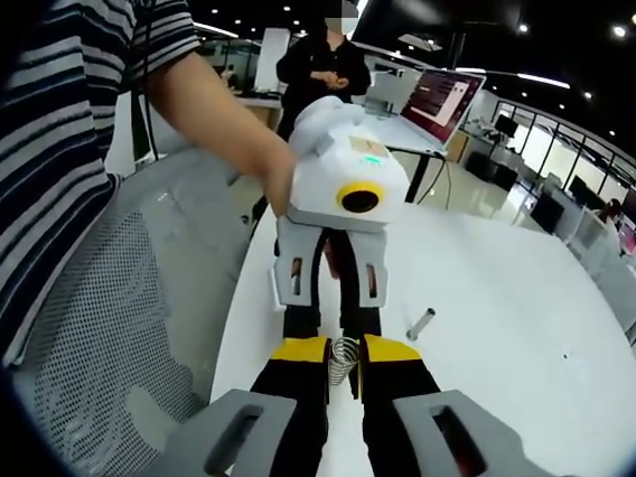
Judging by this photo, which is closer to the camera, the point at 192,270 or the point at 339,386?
the point at 339,386

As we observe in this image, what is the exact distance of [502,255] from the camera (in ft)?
1.53

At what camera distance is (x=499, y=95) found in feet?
12.62

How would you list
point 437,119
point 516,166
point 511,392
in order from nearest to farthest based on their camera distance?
point 511,392
point 437,119
point 516,166

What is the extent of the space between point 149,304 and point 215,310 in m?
0.10

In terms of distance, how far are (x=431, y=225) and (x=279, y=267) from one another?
1.540 ft

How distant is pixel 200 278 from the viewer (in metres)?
0.28

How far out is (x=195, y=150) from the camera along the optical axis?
0.882 ft

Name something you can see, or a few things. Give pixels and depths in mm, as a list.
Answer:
- spring (344,355): 117 mm
- person (328,66): 980 mm

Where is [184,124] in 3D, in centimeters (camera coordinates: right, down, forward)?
(-14.2, -11.6, 19.9)

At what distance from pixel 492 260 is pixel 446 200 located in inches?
102.05

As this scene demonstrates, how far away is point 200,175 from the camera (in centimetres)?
28.8

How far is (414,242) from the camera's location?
452 millimetres

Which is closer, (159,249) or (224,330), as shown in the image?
(159,249)

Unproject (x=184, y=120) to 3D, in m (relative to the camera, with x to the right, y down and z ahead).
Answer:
(-0.141, -0.120, 0.195)

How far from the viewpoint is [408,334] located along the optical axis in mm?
279

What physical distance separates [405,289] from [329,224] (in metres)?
0.24

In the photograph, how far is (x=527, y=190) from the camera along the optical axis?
3.54 meters
